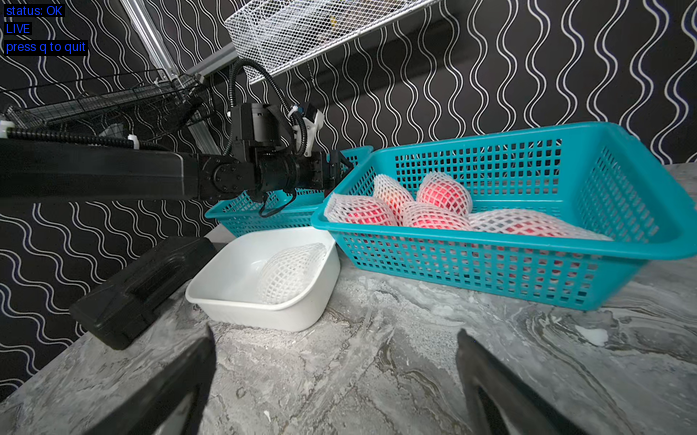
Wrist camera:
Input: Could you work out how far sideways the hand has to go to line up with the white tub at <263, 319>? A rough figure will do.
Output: 10 cm left
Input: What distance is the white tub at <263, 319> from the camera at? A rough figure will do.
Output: 33 cm
